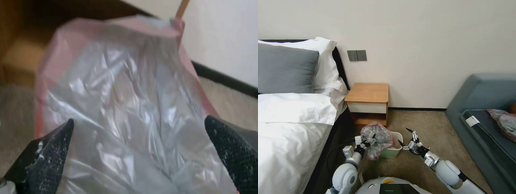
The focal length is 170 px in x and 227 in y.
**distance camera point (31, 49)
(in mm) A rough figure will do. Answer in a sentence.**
The range from the camera to point (31, 49) is 488 millimeters.

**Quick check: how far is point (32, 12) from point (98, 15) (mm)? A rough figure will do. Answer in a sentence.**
Between point (32, 12) and point (98, 15), the distance is 237 millimeters.

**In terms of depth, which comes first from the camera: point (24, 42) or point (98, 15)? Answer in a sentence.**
Checking point (24, 42) against point (98, 15), the one with less depth is point (24, 42).

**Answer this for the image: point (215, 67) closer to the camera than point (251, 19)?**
no

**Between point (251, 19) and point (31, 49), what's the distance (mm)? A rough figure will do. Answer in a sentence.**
A string stretched from point (251, 19) to point (31, 49) would measure 665 millimeters.

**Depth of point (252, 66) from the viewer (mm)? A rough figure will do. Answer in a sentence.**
From where the picture was taken, point (252, 66) is about 645 millimeters away.

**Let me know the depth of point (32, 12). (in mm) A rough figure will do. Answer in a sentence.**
The image puts point (32, 12) at a depth of 564 millimeters.

